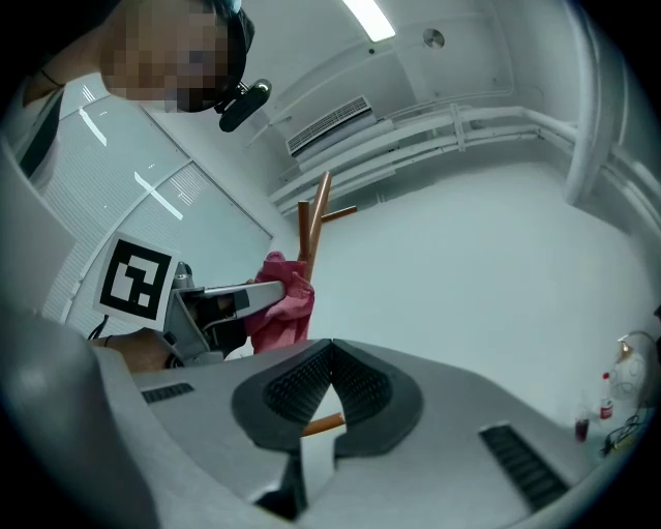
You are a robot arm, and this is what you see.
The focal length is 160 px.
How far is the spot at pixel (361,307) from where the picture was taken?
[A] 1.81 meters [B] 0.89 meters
[B] 0.89 meters
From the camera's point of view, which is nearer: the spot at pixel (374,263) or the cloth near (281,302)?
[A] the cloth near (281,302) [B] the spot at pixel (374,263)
[A] the cloth near (281,302)
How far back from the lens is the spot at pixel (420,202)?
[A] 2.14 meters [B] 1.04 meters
[B] 1.04 meters
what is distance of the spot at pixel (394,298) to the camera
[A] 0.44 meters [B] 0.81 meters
[B] 0.81 meters
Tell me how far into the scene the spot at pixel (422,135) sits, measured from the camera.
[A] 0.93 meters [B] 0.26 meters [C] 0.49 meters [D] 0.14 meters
[A] 0.93 meters
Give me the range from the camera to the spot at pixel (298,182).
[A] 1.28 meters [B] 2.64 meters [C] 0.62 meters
[A] 1.28 meters
